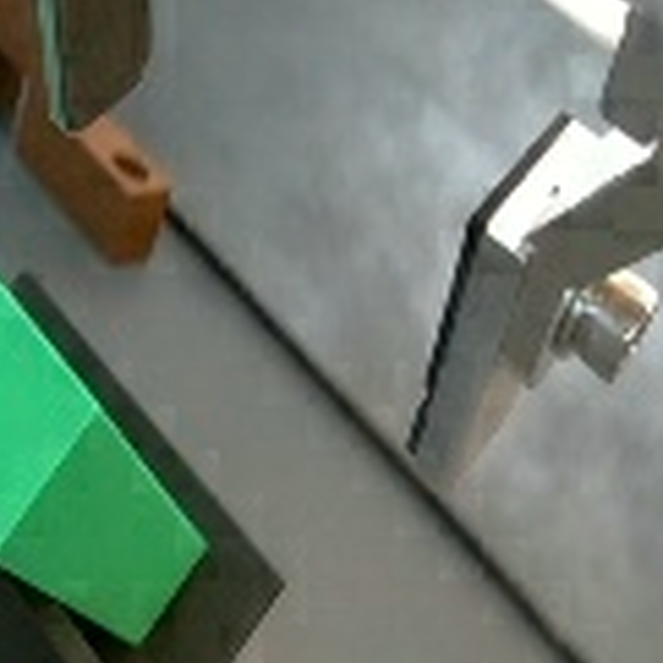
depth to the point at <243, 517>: 32 cm
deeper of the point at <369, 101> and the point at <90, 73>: the point at <369, 101>
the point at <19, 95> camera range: 43 cm
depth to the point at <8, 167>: 40 cm
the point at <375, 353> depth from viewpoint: 41 cm
